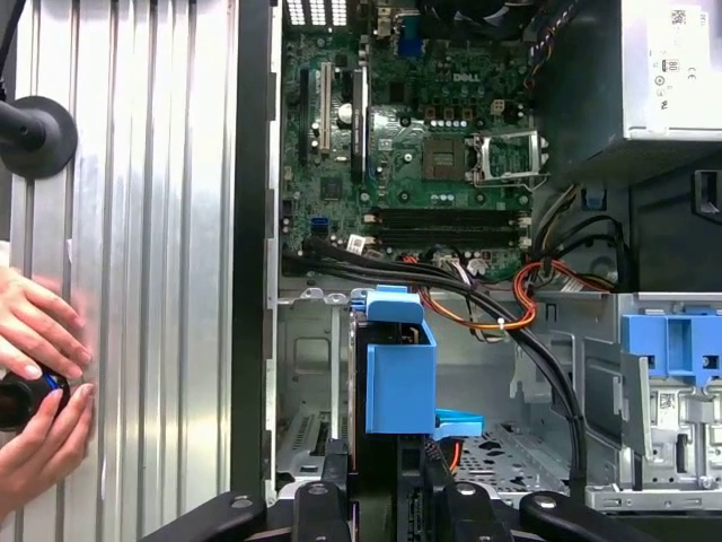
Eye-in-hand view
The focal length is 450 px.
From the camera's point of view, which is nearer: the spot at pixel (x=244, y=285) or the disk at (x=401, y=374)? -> disk at (x=401, y=374)
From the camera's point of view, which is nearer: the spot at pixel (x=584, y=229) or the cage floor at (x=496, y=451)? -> cage floor at (x=496, y=451)
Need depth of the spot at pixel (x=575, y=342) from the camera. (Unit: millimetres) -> 349
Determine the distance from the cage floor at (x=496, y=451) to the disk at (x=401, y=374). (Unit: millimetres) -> 307
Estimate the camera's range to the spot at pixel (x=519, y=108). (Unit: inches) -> 17
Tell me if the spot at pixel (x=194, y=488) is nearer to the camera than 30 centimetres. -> No
